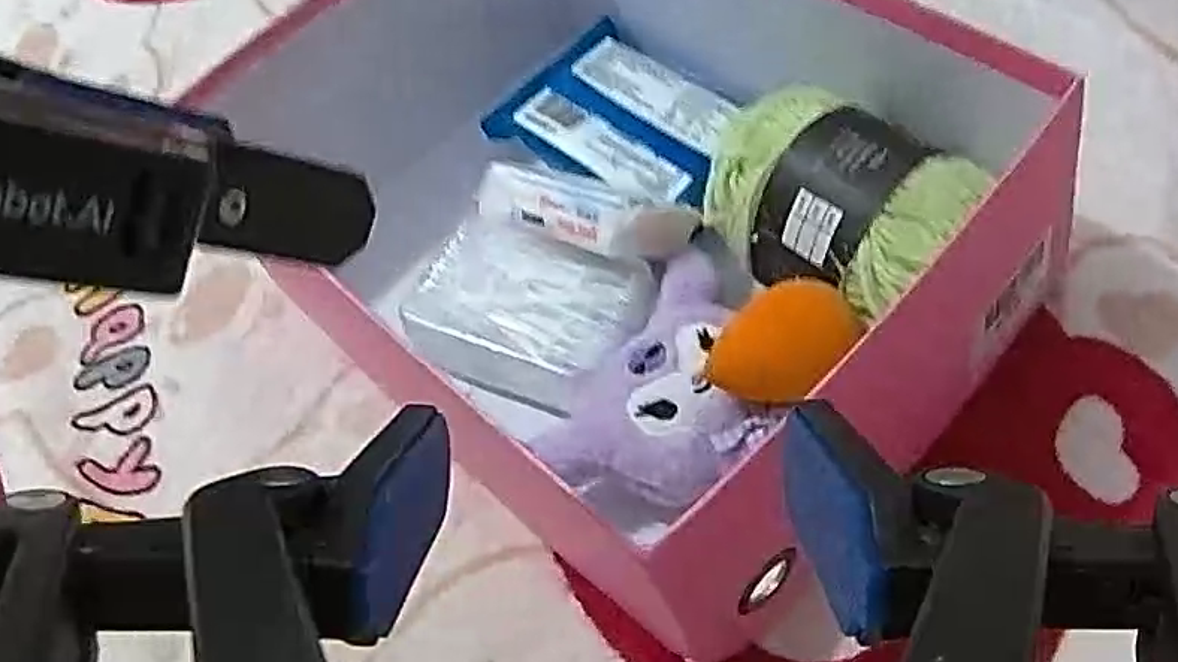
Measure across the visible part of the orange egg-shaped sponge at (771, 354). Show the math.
Physical size ≈ 4.8 cm
Endpoints: (731, 397), (833, 288)
Size in pixels = √((833 − 731)² + (397 − 288)²) = 149 px
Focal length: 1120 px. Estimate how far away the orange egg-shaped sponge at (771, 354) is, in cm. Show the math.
Distance = focal length × physical size ÷ size in pixels = 1120 × 4.8 ÷ 149 = 36.1 cm
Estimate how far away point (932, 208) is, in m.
0.36
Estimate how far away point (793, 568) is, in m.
0.33
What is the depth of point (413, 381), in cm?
35.8
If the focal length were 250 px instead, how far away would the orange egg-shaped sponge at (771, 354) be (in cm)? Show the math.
Distance = focal length × physical size ÷ size in pixels = 250 × 4.8 ÷ 149 = 8.1 cm
